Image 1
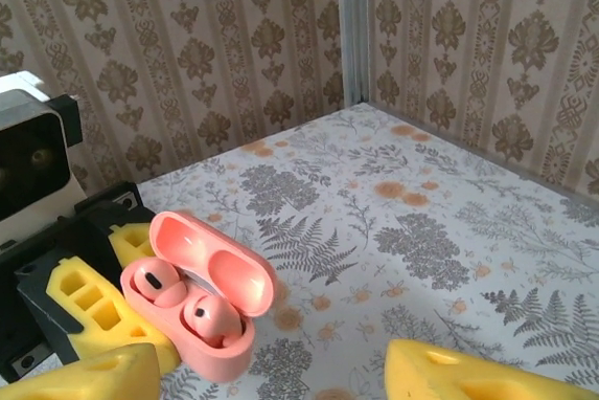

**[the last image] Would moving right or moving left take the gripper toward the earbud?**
left

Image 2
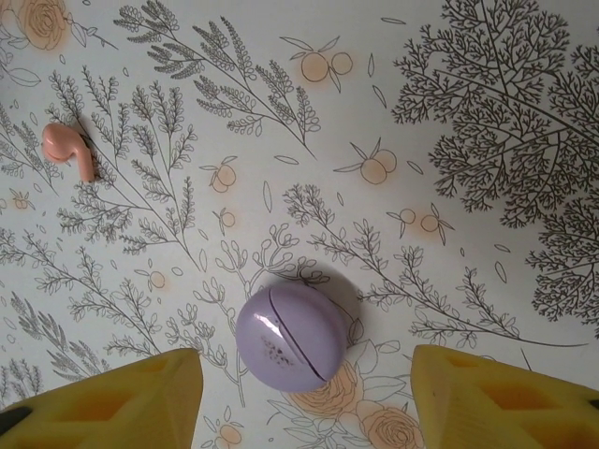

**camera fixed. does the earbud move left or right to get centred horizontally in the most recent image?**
right

